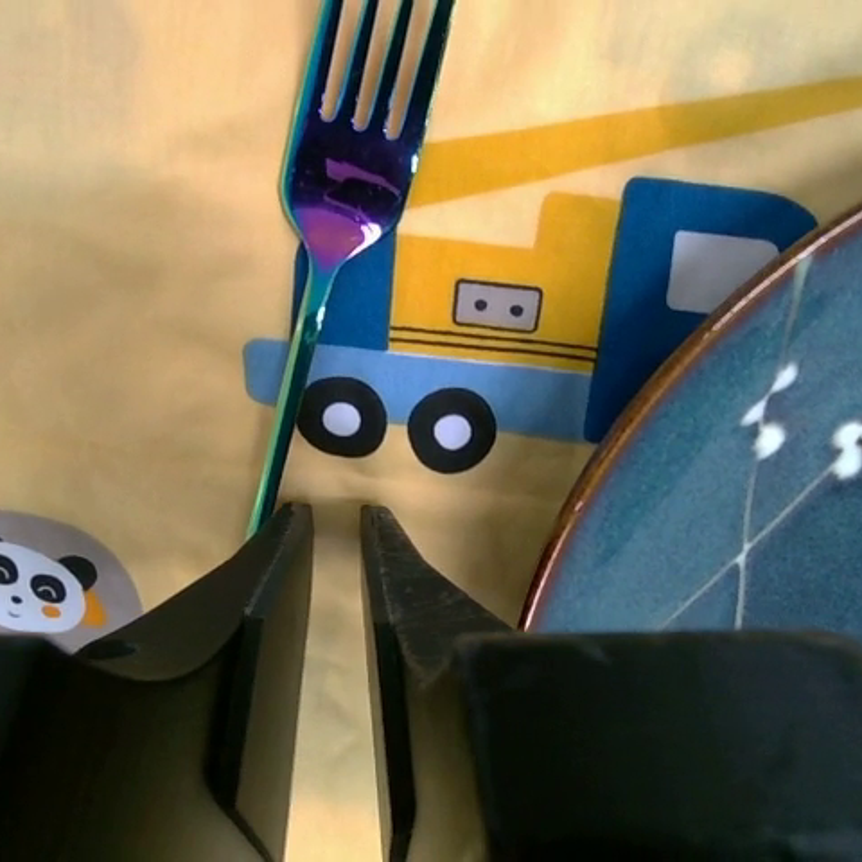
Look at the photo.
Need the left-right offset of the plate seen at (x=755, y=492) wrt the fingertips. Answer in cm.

right: 8.2 centimetres

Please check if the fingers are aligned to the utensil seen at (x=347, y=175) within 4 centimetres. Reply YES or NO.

NO

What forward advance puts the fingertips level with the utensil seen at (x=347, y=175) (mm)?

35 millimetres

